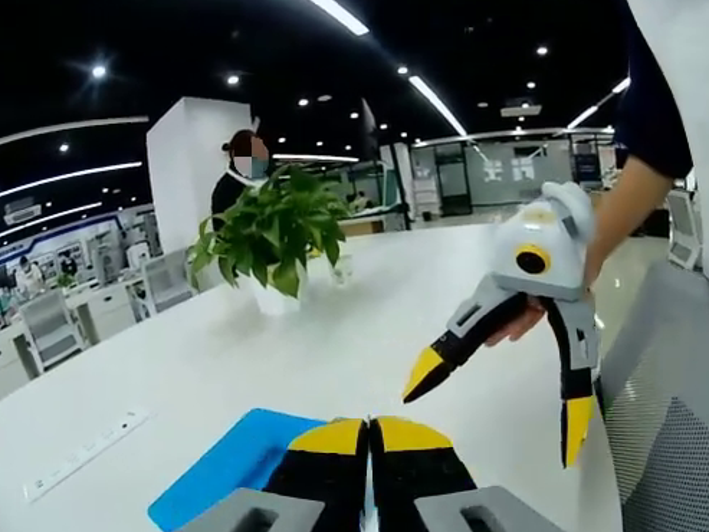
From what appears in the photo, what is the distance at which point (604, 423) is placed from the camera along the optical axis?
0.656 feet

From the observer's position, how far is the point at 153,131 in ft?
9.859

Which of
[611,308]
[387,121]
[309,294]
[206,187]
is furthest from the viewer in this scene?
[387,121]

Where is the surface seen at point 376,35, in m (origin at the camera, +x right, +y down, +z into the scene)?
(0.207, -2.583, 2.663)

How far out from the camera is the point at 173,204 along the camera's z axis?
10.024ft

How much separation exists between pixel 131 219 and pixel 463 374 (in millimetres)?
6139

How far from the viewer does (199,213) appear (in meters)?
2.912

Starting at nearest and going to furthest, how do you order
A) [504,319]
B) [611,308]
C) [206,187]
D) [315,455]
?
1. [315,455]
2. [504,319]
3. [611,308]
4. [206,187]

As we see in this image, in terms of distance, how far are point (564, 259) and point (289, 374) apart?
0.396 meters

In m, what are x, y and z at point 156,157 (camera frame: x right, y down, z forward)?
(-2.509, -1.396, 3.063)

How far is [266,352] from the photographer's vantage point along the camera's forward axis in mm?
521

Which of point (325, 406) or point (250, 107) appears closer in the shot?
point (325, 406)

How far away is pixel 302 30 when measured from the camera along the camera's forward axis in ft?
7.820

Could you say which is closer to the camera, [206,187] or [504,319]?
[504,319]

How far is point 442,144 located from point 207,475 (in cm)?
622.0

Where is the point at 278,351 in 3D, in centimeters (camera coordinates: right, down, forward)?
(-13.8, 15.2, 51.7)

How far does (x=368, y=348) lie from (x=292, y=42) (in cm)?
335.2

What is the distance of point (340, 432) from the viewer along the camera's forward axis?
9.3cm

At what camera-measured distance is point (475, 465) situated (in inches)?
8.36

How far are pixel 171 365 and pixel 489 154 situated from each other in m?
6.150

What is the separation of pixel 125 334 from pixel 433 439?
1027mm

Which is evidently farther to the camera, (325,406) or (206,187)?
(206,187)

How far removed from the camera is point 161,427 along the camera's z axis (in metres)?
0.316
